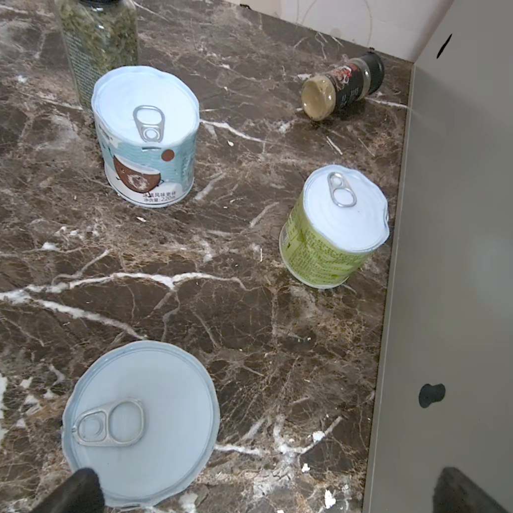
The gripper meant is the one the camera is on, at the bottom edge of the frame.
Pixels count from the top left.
forward distance from the fingertips along the approach axis to the can lid @ x=141, y=414	2.6 inches
forward distance from the fingertips along the approach axis to the small spice bottle @ x=354, y=80	14.5 inches
hand lateral shift for the small spice bottle @ x=354, y=80	right: 4.1 inches
the can lid @ x=141, y=414 offset left or right of the gripper	left: 2.4 inches
required vertical TCP shift to the small spice bottle @ x=354, y=80, wrist frame	up: 4.9 inches
